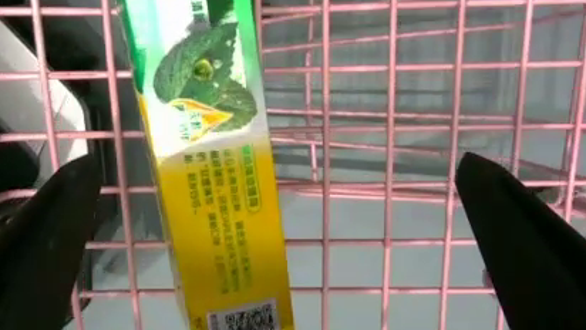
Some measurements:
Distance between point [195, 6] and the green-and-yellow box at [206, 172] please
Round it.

5 cm

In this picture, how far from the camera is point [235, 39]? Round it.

15 cm

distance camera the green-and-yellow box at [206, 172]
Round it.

15 cm

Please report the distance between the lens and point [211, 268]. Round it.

16 cm

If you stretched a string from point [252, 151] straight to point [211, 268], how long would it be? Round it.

4 cm

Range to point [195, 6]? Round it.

14 cm

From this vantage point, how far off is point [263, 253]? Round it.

16 cm

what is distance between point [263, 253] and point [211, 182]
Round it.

3 cm

